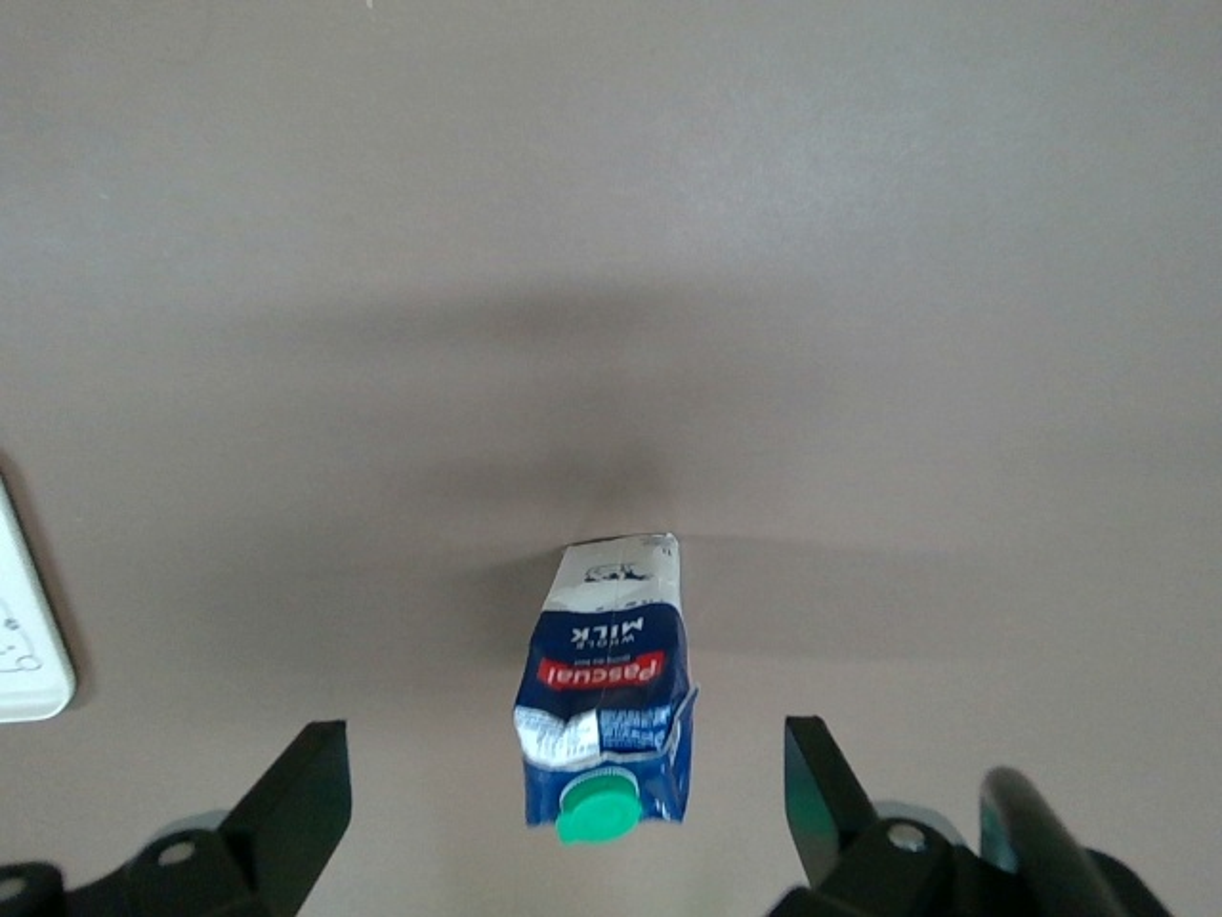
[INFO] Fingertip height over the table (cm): 30.6
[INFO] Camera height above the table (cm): 44.4
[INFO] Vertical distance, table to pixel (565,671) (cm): 16.3
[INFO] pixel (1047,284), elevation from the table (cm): 0.0
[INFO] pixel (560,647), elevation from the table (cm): 14.4
